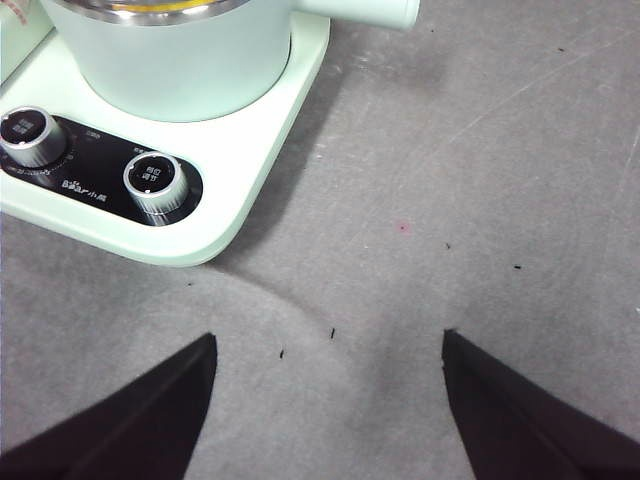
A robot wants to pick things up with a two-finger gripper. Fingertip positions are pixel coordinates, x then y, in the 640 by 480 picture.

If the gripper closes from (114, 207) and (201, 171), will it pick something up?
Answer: Yes

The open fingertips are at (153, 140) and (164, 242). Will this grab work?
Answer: No

